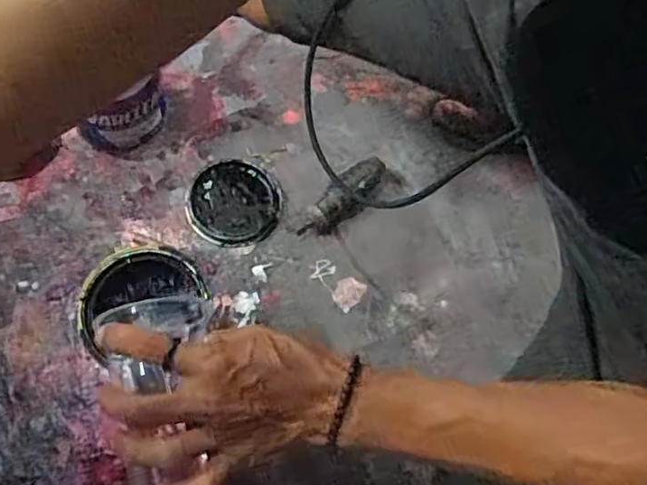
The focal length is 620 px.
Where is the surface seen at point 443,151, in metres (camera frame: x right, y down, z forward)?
(0.133, -0.105, 0.731)

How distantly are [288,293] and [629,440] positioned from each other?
0.344 metres

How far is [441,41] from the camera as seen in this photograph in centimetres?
50.8

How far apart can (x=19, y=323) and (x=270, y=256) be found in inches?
10.48

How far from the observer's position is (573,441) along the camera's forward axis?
38.9cm

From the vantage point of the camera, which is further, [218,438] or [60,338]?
[60,338]

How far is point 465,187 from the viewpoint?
2.352 ft

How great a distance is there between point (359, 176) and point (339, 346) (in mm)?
179

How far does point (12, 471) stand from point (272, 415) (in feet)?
1.018

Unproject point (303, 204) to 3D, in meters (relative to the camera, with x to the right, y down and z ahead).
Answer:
(-0.024, -0.043, 0.690)

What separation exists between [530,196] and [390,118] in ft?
0.572

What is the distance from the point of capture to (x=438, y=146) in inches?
28.80

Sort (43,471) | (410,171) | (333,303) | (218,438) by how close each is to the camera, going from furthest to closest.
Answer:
(410,171) > (333,303) > (43,471) > (218,438)

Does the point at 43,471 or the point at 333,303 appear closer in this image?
the point at 43,471

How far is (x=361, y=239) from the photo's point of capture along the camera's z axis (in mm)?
686

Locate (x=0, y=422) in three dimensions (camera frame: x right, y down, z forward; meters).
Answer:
(-0.308, 0.172, 0.570)

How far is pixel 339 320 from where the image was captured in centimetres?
65.0

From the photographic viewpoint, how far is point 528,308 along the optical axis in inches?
26.77

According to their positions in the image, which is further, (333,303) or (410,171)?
(410,171)

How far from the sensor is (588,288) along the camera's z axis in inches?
17.91

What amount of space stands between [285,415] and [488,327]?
1.064ft

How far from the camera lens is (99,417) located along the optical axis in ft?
1.903

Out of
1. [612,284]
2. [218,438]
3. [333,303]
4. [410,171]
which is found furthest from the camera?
[410,171]
